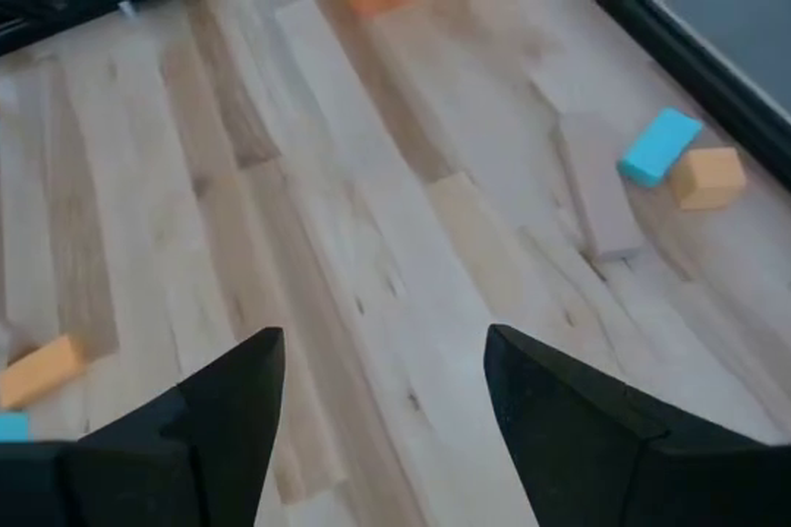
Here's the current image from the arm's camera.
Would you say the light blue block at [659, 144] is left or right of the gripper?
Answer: Right, that's it.
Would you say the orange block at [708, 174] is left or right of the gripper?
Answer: Right, that's it.
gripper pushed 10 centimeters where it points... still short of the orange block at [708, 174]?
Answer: Yes
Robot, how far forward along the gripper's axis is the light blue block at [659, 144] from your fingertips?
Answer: About 26 centimeters along the axis.
